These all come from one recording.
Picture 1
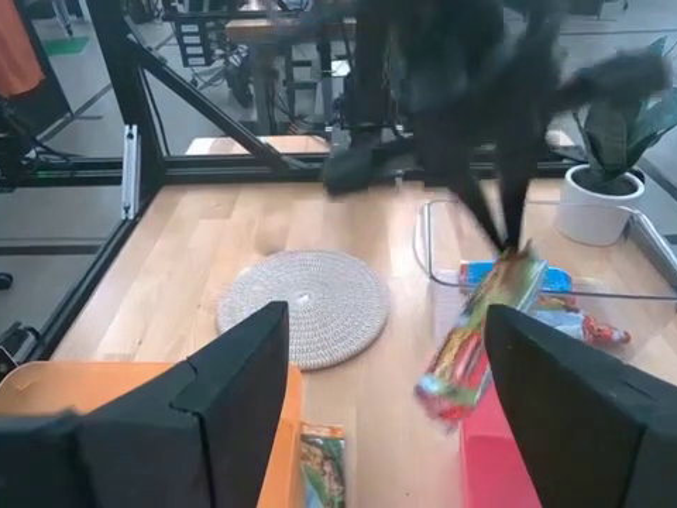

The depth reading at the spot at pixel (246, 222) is 67 cm.
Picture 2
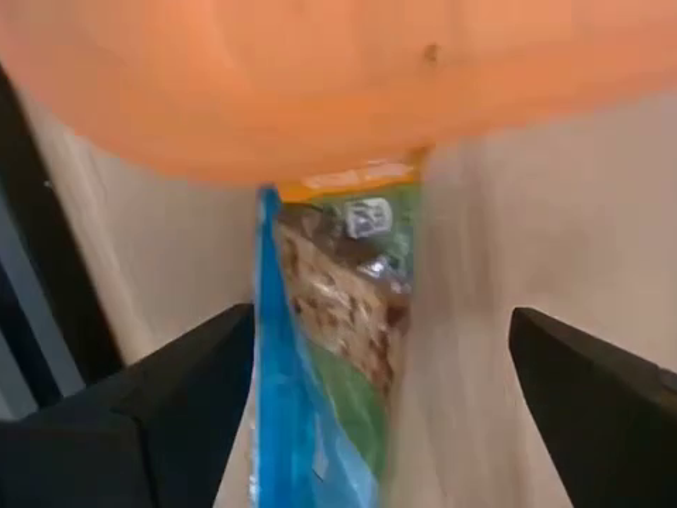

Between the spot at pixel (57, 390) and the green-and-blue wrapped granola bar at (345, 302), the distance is 8 cm.
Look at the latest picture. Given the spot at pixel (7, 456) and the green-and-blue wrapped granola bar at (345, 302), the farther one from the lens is the green-and-blue wrapped granola bar at (345, 302).
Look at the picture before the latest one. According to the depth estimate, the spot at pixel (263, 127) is 216 cm from the camera.
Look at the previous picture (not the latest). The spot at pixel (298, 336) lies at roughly 49 cm from the camera.
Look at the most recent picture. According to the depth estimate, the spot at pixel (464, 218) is 11 cm from the camera.
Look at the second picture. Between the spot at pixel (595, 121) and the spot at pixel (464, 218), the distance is 4 cm.
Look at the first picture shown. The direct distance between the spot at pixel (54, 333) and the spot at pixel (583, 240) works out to 65 cm.
